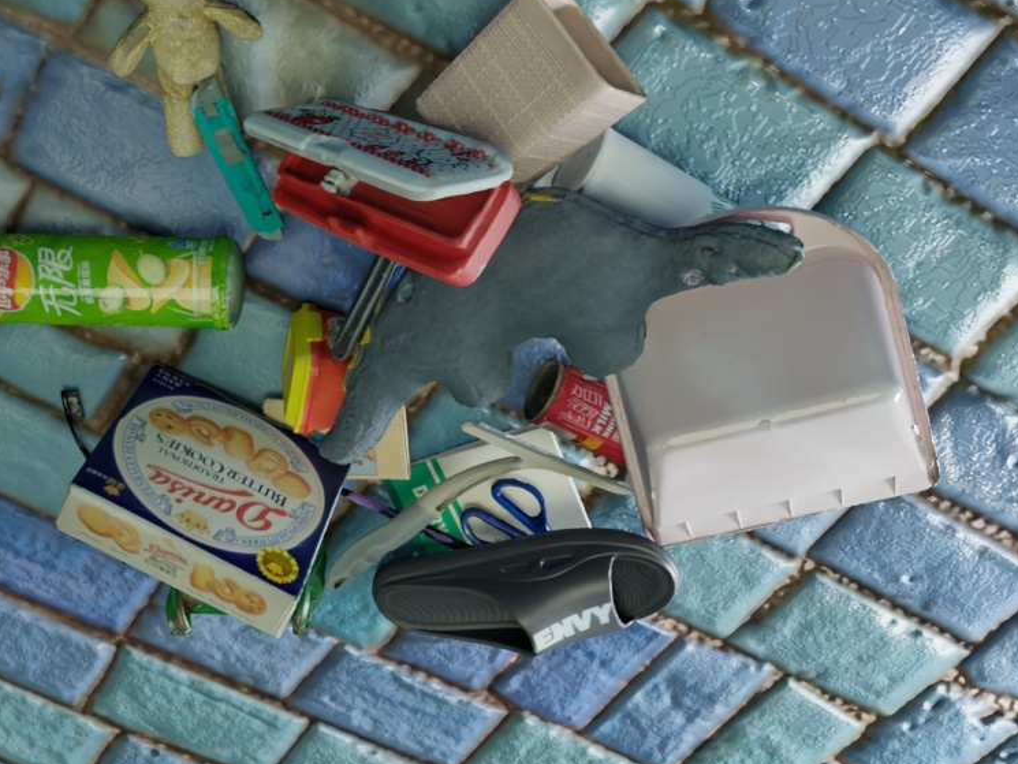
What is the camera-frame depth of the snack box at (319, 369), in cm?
95.6
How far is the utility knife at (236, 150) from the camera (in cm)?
88.2
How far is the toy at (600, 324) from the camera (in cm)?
84.3
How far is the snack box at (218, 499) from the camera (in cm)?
94.6
